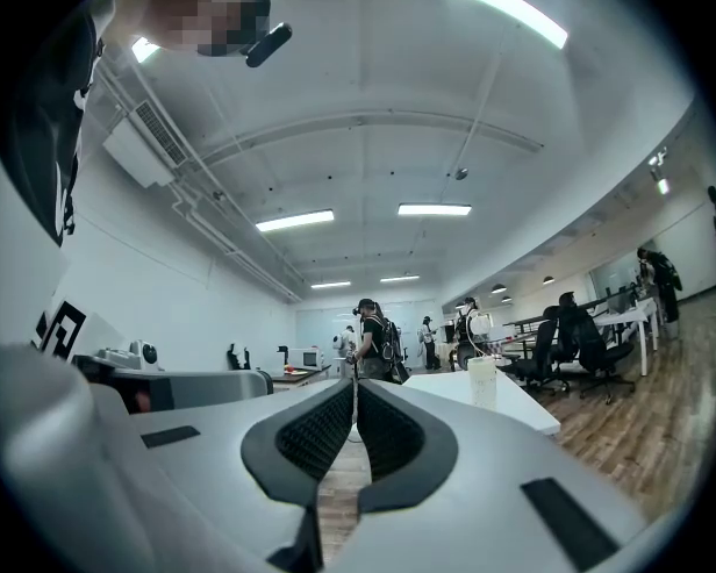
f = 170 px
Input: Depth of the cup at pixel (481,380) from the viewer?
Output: ~0.42 m
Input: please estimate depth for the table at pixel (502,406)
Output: ~0.41 m
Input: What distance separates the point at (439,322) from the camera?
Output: ~5.61 m
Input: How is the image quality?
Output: The room is brightly lit, but the fisheye view is distorted, with dark corners and soft detail.
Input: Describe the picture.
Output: A fisheye view past a gripper's dark jaws shows a large white room with several people, tables, black office chairs and a wood-look floor.
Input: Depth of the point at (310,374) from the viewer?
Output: ~1.69 m
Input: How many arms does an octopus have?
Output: An octopus has eight arms.
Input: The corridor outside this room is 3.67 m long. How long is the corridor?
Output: The corridor is 3.67 m long.
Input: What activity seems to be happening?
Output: People wearing gear, perhaps recording demonstrations
